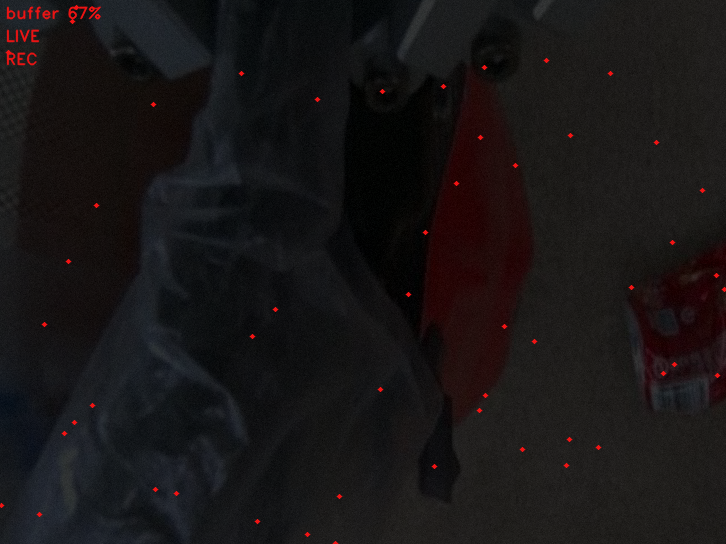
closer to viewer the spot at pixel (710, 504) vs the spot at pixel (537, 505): the spot at pixel (710, 504)
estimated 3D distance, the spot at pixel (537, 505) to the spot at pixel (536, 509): 0.2 cm
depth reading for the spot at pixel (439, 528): 43.8 cm
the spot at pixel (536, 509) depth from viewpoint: 39.9 cm
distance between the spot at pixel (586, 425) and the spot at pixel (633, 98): 17.1 cm
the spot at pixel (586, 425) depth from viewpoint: 37.7 cm
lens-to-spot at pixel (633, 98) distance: 34.8 cm
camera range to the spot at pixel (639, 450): 36.1 cm
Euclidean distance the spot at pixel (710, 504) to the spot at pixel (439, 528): 19.3 cm
